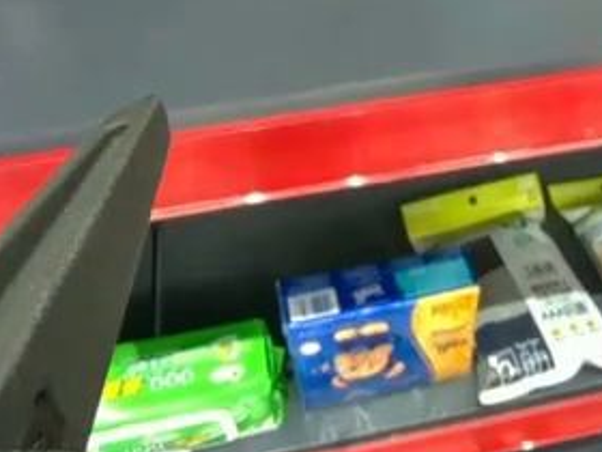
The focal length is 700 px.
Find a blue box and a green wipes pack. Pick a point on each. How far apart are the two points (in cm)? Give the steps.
Blue box: at (379, 319), depth ≈ 56.9 cm
Green wipes pack: at (192, 397), depth ≈ 56.6 cm
Difference across the image ≈ 16.4 cm
Depth difference = 56.9 - 56.6 = 0.3 cm
Distance = √(difference across the image² + depth difference²) = √(16.4² + 0.3²) = 16.4 cm
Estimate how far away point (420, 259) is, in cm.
59.8
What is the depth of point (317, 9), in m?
0.376
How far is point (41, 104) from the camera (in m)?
0.327
